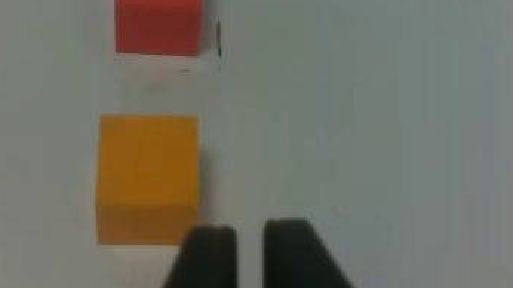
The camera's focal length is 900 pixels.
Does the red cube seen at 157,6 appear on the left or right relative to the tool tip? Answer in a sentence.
Measured against the claw, the red cube seen at 157,6 lies left.
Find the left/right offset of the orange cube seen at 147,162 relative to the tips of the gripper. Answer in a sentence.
To line the gripper up with the orange cube seen at 147,162, it needs to move 2.2 cm left.
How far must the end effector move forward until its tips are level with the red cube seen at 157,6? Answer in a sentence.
The approach-axis offset between the TCP and the red cube seen at 157,6 is 28.4 cm.
